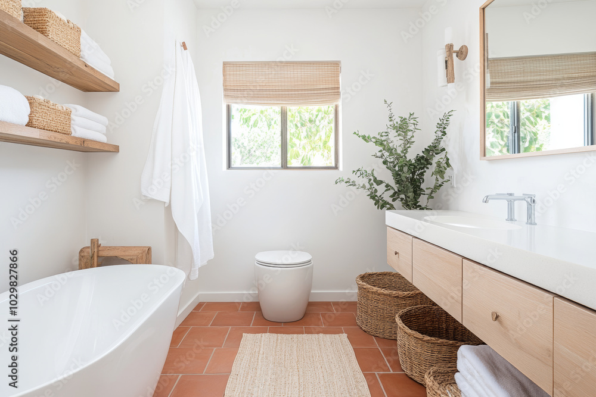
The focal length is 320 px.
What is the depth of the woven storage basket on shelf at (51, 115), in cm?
146.0
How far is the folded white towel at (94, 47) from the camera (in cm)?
179.1
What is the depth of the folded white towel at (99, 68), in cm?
189.3
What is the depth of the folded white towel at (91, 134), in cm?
176.9
